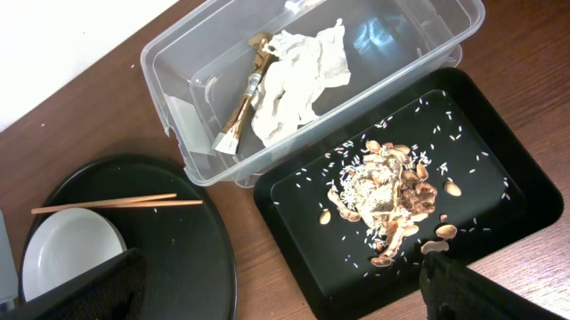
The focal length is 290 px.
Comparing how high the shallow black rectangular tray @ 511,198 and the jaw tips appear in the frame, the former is higher.
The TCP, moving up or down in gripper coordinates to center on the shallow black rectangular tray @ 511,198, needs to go 0.097 m down.
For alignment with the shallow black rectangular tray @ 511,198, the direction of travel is right.
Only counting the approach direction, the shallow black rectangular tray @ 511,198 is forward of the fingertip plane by 0.196 m.
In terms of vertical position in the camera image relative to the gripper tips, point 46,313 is further down.
